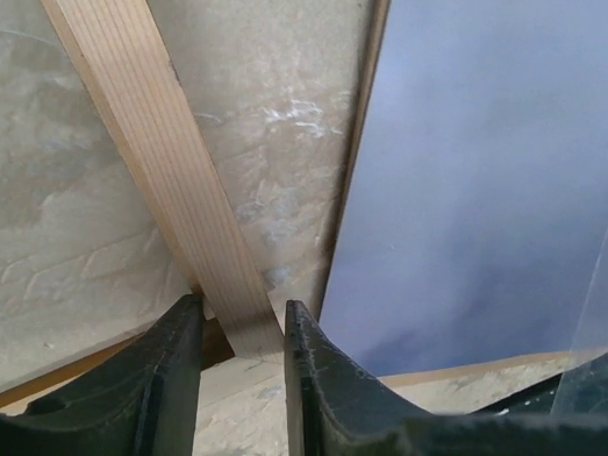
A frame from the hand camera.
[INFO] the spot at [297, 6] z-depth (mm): 117
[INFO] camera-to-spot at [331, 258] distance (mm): 160
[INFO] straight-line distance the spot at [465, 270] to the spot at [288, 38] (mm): 106
